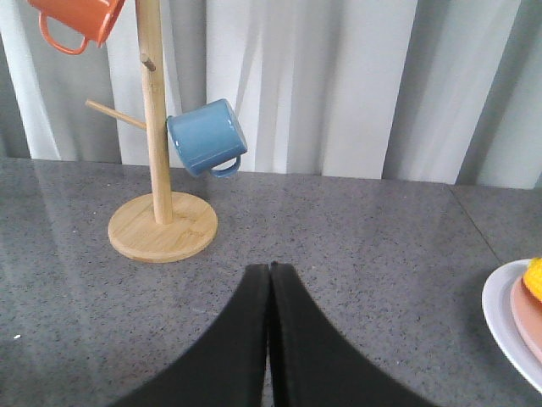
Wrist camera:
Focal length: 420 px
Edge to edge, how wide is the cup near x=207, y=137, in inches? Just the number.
2.9
